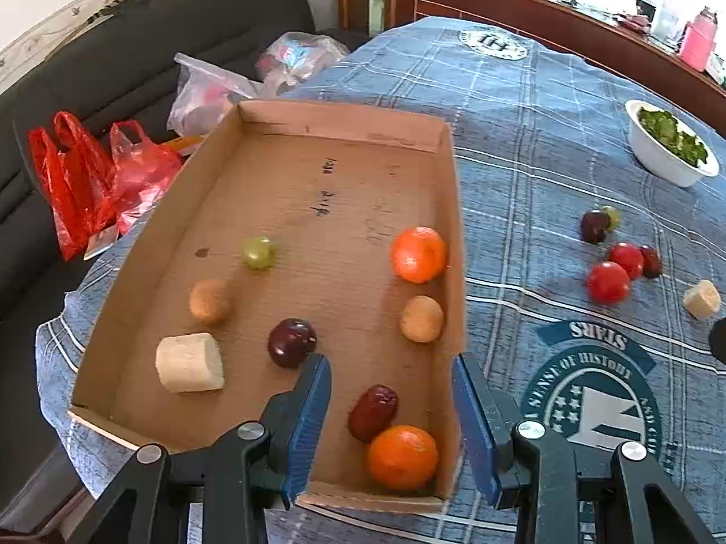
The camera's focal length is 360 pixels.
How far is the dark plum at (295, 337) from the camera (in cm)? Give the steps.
Physical size: about 3.0 cm
Edges: (272, 361), (310, 323)
Size in pixels = sqrt((310 - 272)^2 + (361 - 323)^2) = 54 px
Distance = focal length * physical size / size in pixels = 360 * 3.0 / 54 = 20.0 cm
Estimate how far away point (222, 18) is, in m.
0.809
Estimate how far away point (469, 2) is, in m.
0.799
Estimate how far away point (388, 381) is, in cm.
19.7
